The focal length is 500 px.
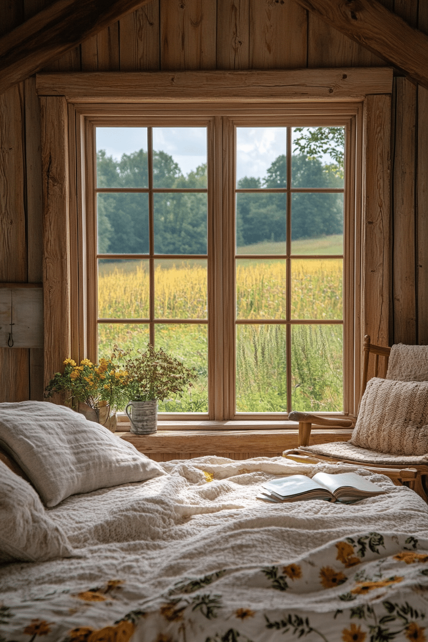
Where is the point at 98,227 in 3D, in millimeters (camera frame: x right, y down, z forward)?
(-744, -602, 3240)

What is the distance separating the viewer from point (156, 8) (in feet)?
9.77

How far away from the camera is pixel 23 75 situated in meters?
2.80

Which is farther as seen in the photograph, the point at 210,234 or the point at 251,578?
the point at 210,234

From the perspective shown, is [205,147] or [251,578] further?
[205,147]

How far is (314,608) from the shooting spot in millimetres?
1116

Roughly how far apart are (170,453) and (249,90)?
219cm

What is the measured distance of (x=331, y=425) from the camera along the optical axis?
284 centimetres

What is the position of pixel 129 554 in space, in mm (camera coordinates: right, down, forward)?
(-238, 661, 1420)

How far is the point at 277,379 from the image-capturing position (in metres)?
3.21

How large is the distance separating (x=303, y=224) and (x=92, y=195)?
4.43 ft

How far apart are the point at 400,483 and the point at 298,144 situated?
2.07m

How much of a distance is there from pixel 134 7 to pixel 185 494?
8.28 ft

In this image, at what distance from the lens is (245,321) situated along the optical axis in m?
3.20

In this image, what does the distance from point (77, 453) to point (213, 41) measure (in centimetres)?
248

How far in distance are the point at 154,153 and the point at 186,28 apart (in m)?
0.74

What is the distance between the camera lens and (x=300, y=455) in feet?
8.82

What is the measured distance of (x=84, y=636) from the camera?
3.32 feet

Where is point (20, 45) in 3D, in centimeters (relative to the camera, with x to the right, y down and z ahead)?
(-106, -151, 275)

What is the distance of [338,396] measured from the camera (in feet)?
10.6

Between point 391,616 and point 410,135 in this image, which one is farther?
point 410,135
